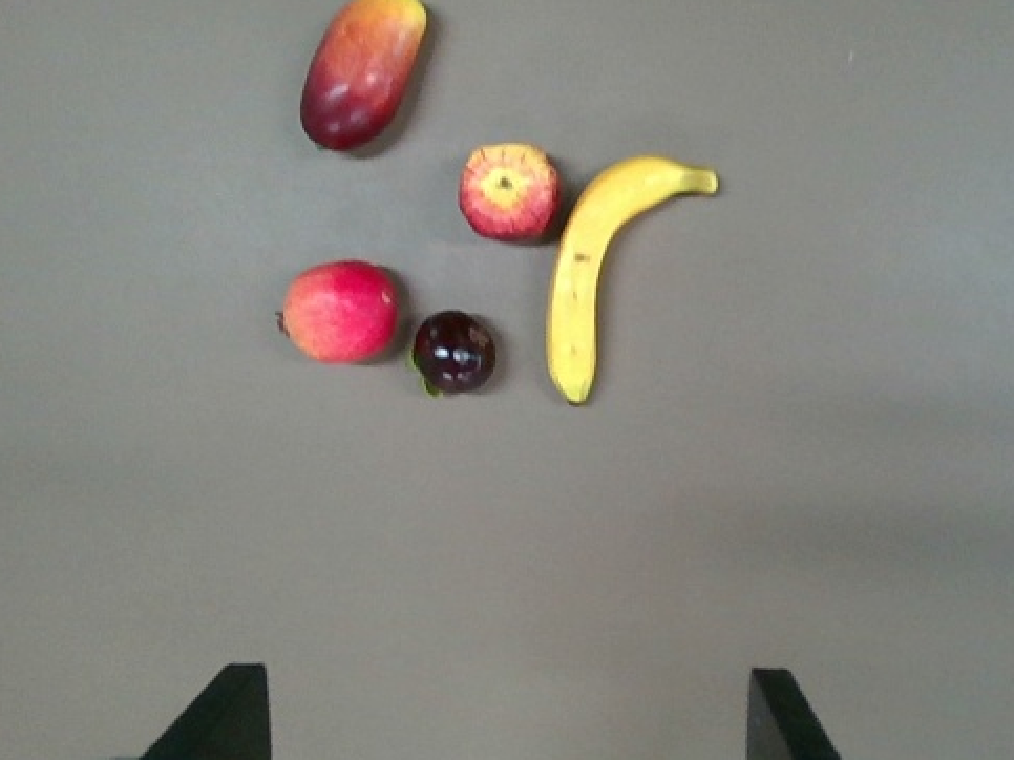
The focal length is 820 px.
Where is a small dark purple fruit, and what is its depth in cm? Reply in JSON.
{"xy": [452, 345], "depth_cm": 57.4}
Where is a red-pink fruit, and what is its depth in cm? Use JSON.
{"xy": [339, 309], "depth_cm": 56.1}
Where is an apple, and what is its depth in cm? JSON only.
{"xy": [507, 183], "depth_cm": 54.6}
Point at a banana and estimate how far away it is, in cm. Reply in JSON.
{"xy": [628, 187], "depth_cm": 56.4}
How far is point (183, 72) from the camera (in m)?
0.617
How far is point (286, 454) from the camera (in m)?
0.648
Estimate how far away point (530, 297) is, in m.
0.616
